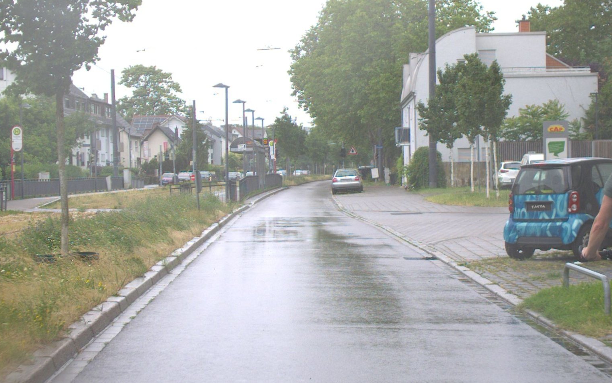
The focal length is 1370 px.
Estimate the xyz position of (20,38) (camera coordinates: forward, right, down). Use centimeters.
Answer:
(1724, -360, -191)

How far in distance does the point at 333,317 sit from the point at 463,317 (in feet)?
4.32

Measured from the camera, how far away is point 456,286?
56.4 feet

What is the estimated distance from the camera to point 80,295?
13753 millimetres

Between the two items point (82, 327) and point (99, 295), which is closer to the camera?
point (82, 327)

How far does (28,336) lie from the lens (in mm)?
10837

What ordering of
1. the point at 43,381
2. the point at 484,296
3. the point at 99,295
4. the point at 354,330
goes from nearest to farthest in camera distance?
the point at 43,381
the point at 354,330
the point at 99,295
the point at 484,296

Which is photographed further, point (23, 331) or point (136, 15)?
point (136, 15)

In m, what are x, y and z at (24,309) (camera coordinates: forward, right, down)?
(11.73, -2.42, 1.01)

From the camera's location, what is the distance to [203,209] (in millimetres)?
33487

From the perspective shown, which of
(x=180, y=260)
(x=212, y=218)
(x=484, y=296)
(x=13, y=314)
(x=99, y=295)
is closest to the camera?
(x=13, y=314)

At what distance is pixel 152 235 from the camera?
24.3 metres

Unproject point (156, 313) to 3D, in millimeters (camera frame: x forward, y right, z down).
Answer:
(13904, -1517, 1228)

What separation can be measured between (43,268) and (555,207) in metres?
8.51

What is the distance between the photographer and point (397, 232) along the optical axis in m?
31.1

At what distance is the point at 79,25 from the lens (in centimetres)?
1760

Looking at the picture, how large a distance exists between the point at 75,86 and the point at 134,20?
1461 mm

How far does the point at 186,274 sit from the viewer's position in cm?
1858

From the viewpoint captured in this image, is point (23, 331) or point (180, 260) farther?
point (180, 260)

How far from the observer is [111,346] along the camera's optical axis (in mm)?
11353

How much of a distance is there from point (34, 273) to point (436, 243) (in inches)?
472

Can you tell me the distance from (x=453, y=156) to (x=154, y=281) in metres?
63.9

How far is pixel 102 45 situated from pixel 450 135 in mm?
55528
